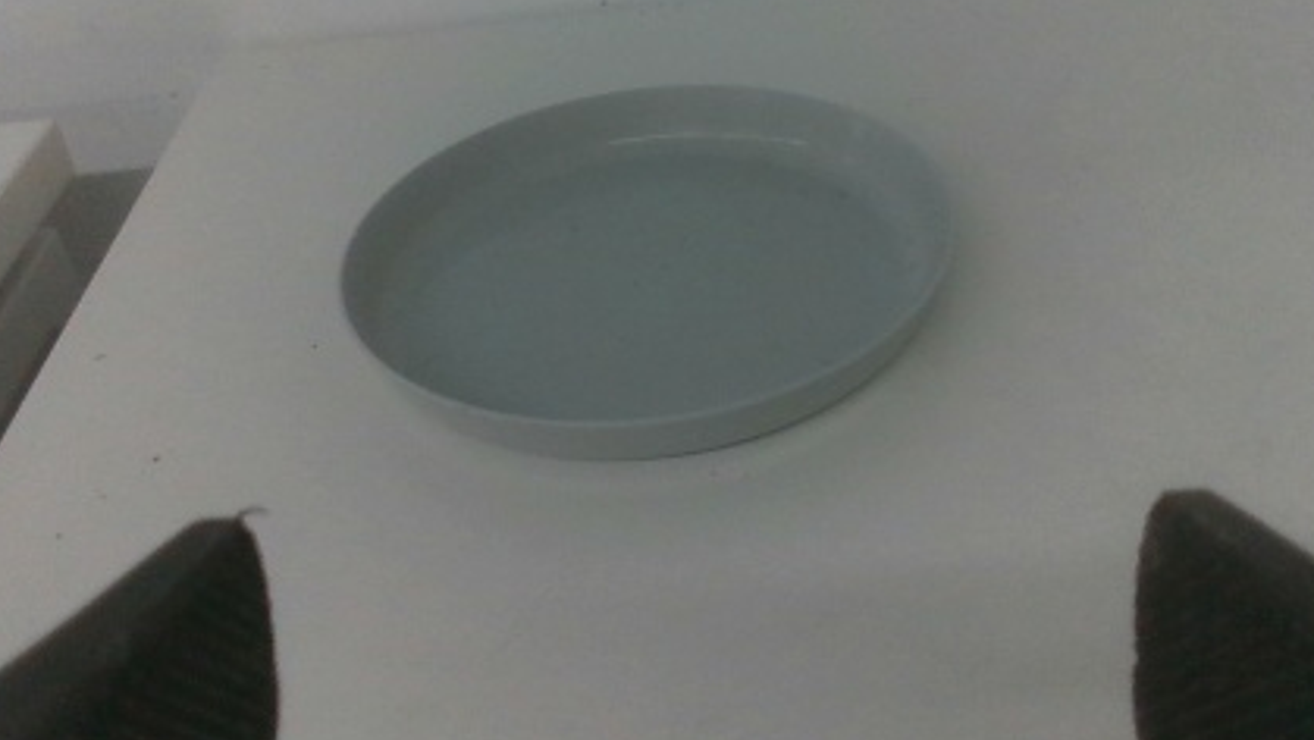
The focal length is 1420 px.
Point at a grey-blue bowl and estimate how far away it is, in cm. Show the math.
Location: (657, 268)
Endpoints: (352, 323), (952, 223)
Size in the image = √((952 − 352)² + (323 − 223)²) = 608 px
True size ≈ 17.9 cm
Depth = focal length × true size / size in the image = 1420 × 17.9 / 608 = 41.8 cm
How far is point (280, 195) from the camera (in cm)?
50.5
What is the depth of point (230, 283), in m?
0.46
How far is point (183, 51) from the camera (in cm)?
61.9
